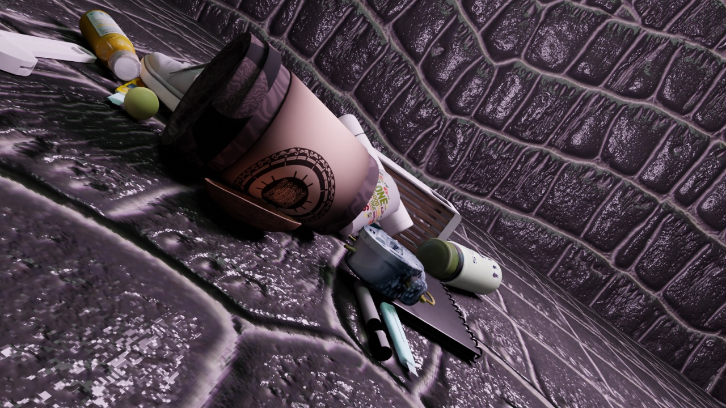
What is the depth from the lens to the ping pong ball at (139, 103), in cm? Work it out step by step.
Edges: (123, 103), (159, 103)
Physical span across the view ≈ 4.4 cm
Apparent span = 159 - 123 = 36 px
Focal length ≈ 520 px
Depth = focal length × physical span / apparent span = 520 × 4.4 / 36 = 63.6 cm
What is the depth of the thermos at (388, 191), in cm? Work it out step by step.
Edges: (347, 113), (350, 235)
Physical span across the view ≈ 21.3 cm
Apparent span = √((350 - 347)² + (235 - 113)²) = 122 px
Depth = focal length × physical span / apparent span = 520 × 21.3 / 122 = 90.8 cm
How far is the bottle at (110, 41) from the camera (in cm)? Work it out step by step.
Edges: (86, 11), (136, 78)
Physical span across the view ≈ 12.4 cm
Apparent span = √((136 - 86)² + (78 - 11)²) = 84 px
Depth = focal length × physical span / apparent span = 520 × 12.4 / 84 = 76.8 cm
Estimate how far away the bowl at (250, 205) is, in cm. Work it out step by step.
Edges: (204, 184), (299, 227)
Physical span across the view ≈ 11.1 cm
Apparent span = √((299 - 204)² + (227 - 184)²) = 104 px
Depth = focal length × physical span / apparent span = 520 × 11.1 / 104 = 55.5 cm
